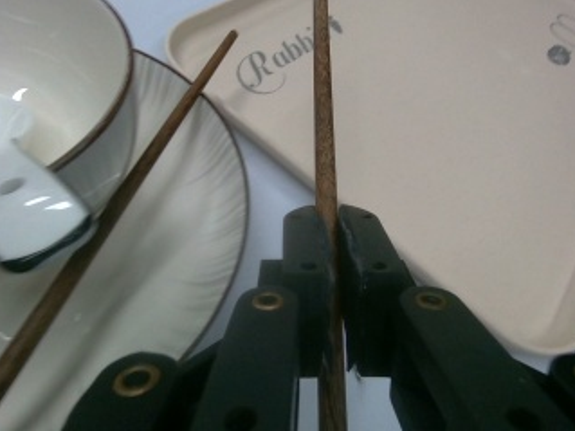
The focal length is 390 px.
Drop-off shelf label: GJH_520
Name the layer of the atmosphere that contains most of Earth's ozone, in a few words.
The stratosphere

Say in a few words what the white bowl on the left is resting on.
On a white plate

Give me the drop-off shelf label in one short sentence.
The drop-off shelf label is GJH_520.

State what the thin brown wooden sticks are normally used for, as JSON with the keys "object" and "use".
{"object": "chopsticks", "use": "picking up and eating food"}

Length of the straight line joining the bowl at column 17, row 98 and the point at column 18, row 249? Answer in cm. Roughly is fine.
roughly 11 centimeters

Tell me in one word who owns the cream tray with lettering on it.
Unknown

